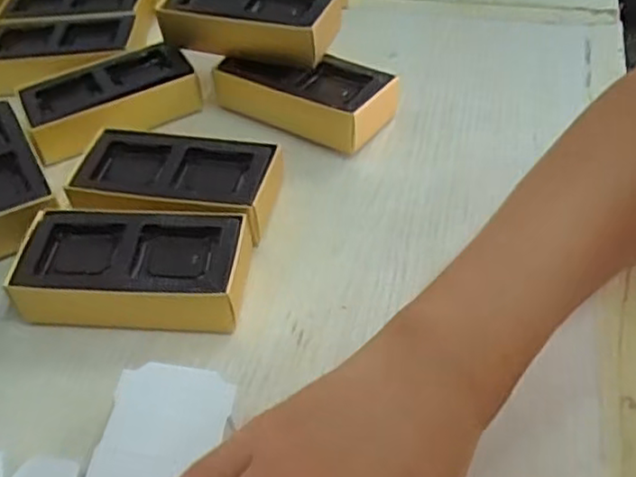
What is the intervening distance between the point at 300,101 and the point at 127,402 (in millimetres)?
216

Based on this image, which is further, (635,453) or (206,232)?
(206,232)

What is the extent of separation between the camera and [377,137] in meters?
0.426

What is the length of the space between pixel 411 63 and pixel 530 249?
27.7cm

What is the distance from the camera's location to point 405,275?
35.6 centimetres

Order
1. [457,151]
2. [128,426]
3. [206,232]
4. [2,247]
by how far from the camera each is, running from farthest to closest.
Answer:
1. [457,151]
2. [2,247]
3. [206,232]
4. [128,426]

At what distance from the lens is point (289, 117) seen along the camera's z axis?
43.0 centimetres

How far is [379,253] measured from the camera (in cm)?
36.7

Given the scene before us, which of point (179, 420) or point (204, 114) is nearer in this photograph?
point (179, 420)

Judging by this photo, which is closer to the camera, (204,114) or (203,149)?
(203,149)

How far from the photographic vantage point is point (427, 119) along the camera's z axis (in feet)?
1.466

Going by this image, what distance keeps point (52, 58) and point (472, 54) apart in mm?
310

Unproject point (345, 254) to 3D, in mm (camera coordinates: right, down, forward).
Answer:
(15, 9, 366)

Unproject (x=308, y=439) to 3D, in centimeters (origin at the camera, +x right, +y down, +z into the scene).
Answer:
(-0.3, 6.5, 21.5)

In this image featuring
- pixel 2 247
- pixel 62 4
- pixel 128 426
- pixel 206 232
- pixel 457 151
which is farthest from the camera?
pixel 62 4

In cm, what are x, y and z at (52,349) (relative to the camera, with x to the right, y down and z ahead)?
(-13.4, 5.6, 33.2)

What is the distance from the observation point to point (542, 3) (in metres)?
0.538

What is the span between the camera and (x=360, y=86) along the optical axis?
42.8 centimetres

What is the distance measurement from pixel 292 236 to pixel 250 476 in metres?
0.182

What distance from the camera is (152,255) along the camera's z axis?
336 millimetres

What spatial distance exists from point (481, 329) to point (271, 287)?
143 millimetres

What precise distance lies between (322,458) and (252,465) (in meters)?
0.023

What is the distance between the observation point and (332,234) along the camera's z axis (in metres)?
0.375
